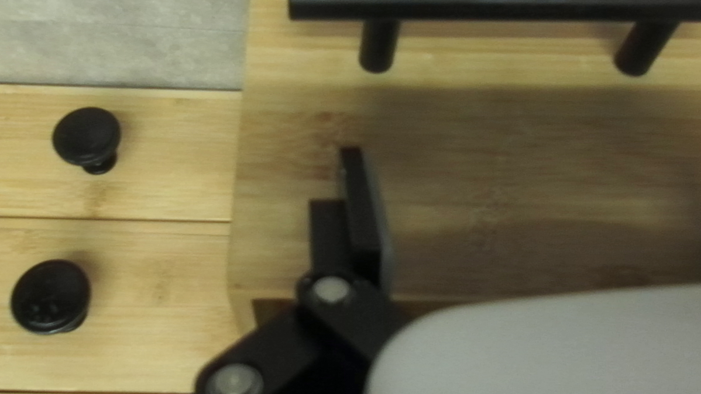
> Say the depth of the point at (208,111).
~0.322 m
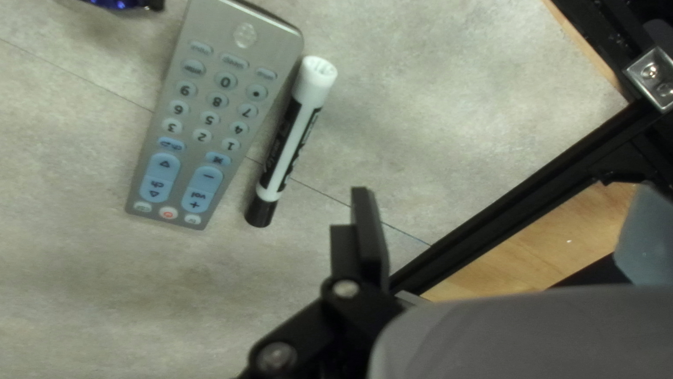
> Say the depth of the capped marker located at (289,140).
~0.244 m
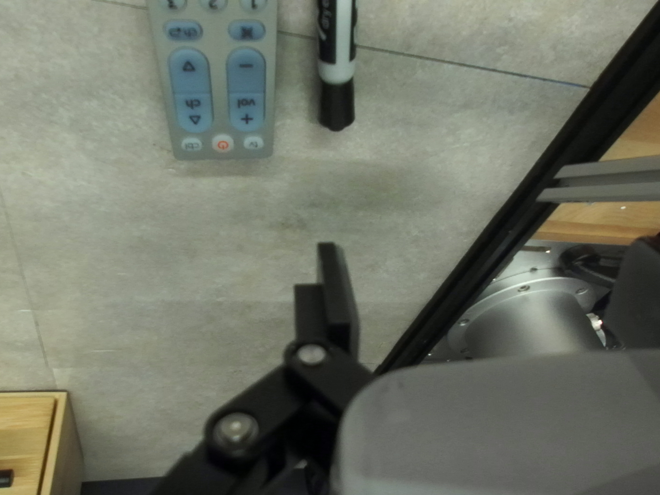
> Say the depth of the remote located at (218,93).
~0.204 m
